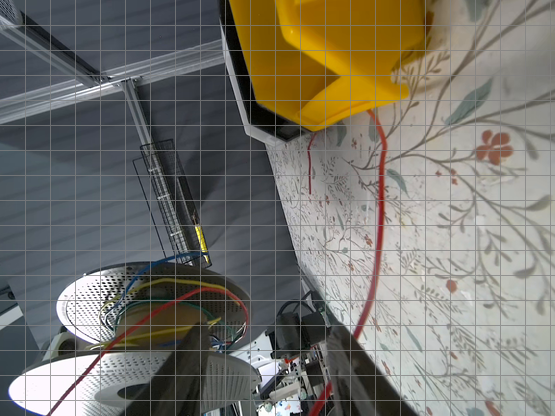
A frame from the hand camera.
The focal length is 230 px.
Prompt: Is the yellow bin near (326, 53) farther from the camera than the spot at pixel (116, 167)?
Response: no

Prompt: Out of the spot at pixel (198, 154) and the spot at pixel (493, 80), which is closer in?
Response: the spot at pixel (493, 80)

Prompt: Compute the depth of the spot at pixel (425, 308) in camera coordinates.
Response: 20.1 cm

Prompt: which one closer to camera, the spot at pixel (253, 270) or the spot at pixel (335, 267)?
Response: the spot at pixel (335, 267)

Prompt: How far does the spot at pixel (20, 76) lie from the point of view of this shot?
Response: 58.9 cm

